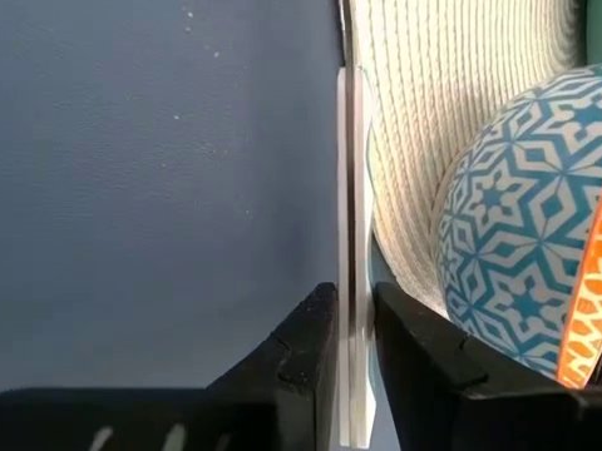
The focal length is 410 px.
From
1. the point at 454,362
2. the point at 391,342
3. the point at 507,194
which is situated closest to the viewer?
the point at 454,362

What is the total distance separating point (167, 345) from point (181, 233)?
0.083 feet

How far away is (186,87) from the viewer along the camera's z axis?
2.96 inches

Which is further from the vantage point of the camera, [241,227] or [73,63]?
[241,227]

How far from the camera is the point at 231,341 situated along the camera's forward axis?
0.101 metres

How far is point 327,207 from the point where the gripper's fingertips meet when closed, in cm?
2.6

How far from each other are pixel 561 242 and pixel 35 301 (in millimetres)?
111

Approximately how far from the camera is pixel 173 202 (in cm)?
8.0

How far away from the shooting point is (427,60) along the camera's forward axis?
121 mm

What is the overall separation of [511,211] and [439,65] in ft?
0.174

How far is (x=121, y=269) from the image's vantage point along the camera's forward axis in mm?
77

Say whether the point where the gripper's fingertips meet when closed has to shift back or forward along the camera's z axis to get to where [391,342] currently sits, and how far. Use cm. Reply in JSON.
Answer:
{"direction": "back", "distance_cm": 2.4}

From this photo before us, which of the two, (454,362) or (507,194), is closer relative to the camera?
(454,362)

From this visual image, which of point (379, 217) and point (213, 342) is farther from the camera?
point (379, 217)

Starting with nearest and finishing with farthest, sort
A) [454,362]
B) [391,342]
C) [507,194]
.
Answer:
[454,362]
[391,342]
[507,194]

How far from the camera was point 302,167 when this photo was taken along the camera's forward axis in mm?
100

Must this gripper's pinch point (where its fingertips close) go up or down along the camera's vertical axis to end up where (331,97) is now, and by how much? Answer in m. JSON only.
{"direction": "up", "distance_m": 0.052}

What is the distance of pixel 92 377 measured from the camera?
0.259ft

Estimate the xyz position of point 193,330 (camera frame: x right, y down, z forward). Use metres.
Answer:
(-0.024, 0.024, 0.092)

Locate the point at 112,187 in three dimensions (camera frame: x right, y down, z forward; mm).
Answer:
(-33, -7, 72)

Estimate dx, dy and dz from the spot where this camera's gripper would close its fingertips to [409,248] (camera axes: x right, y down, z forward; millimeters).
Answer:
(24, -12, 32)

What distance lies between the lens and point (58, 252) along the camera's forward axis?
0.225 ft

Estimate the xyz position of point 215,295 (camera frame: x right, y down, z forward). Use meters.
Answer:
(-0.020, 0.016, 0.093)

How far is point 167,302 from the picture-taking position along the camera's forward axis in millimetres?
86

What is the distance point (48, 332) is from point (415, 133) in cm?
11.0

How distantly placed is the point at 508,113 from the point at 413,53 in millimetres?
37
